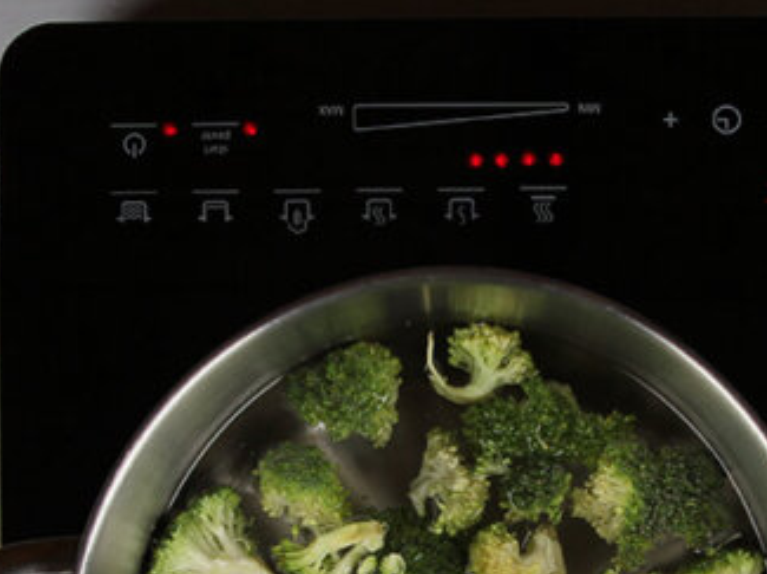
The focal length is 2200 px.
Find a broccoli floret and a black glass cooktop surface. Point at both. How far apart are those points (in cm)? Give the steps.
Broccoli floret: at (539, 428), depth ~ 64.6 cm
Black glass cooktop surface: at (624, 218), depth ~ 67.1 cm
Gap across the image ~ 7.1 cm
Depth gap = 67.1 - 64.6 = 2.5 cm
Straight-line distance = sqrt(gap across the image**2 + depth gap**2) = sqrt(7.1**2 + 2.5**2) = 7.5 cm
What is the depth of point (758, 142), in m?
0.673
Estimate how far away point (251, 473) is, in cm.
66.8
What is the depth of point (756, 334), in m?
0.674
